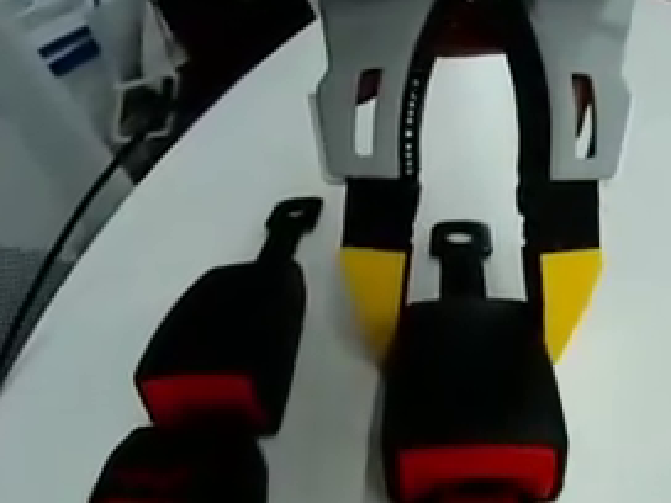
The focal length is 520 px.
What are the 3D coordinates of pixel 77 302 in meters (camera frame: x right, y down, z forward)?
(-0.148, 0.019, 0.272)

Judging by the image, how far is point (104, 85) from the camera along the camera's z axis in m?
1.963

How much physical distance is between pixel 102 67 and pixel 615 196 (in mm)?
2169

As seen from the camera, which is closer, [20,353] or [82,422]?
[82,422]

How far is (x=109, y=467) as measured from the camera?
140 mm

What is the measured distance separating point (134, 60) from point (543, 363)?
7.080 feet

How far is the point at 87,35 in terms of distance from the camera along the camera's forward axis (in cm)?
186.3

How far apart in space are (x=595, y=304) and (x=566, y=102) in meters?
0.096

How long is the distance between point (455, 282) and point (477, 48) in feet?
0.310

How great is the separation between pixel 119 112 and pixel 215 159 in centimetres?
174.7

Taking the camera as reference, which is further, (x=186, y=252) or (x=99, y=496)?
(x=186, y=252)

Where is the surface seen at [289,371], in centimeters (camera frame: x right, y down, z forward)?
(-1.7, 4.2, 18.5)

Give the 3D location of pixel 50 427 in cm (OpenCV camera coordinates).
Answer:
(-13.2, 6.6, 20.0)

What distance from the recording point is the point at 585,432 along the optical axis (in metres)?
0.152

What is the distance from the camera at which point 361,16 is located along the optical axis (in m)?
0.148

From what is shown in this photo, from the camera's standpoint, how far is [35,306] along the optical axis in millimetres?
282

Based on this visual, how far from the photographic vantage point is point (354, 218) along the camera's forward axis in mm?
171

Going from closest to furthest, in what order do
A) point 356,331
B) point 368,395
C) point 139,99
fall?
1. point 368,395
2. point 356,331
3. point 139,99

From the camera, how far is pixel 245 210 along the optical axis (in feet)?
1.020

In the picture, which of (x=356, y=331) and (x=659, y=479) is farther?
(x=356, y=331)

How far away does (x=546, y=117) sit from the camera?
0.507ft

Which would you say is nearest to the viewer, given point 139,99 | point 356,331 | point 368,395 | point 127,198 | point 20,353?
point 368,395

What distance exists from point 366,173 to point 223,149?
0.265 metres
